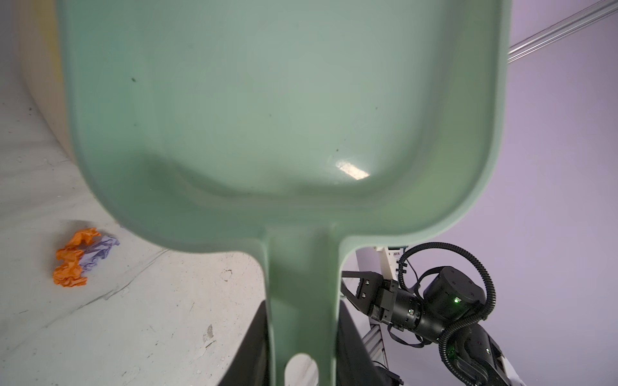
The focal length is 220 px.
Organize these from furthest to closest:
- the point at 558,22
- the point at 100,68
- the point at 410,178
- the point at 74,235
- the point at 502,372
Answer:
1. the point at 558,22
2. the point at 502,372
3. the point at 74,235
4. the point at 410,178
5. the point at 100,68

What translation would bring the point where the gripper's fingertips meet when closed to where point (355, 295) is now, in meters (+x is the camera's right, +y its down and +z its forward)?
(0.095, 0.129, 0.304)

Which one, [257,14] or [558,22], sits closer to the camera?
[257,14]

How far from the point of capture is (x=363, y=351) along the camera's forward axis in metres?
0.067

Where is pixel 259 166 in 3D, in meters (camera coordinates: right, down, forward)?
(-0.018, -0.009, 0.089)

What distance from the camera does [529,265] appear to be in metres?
0.597

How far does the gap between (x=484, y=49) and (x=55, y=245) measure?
0.400 metres

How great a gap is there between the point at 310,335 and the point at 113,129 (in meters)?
0.092

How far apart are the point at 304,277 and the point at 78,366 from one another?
33.6 centimetres

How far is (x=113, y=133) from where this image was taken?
0.071 meters

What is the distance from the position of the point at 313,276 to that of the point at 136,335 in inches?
13.34

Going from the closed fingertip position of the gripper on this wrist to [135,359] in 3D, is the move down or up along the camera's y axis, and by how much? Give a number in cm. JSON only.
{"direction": "down", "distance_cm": 15.1}

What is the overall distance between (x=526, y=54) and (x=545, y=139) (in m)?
0.244

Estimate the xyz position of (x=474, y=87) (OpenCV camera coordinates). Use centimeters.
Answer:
(5.9, -3.3, 7.5)

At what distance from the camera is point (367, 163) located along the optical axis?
0.092m

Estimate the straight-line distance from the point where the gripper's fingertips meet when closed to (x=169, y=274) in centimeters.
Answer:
31.9

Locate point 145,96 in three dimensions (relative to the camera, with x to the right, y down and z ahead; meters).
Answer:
(-0.057, -0.031, 0.078)

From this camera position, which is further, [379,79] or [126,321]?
[126,321]

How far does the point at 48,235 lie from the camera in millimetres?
246

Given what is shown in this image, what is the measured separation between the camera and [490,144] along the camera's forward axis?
0.071 m

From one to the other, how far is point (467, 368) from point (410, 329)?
86 millimetres

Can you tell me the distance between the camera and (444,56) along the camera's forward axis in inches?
3.15

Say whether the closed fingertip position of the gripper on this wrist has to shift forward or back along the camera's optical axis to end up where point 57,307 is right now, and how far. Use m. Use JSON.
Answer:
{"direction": "forward", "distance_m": 0.144}

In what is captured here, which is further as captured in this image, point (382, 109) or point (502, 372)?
point (502, 372)

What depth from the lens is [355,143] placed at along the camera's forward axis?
0.089 meters

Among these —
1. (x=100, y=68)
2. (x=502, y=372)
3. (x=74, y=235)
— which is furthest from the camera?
(x=502, y=372)

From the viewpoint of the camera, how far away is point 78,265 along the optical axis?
24.5 cm
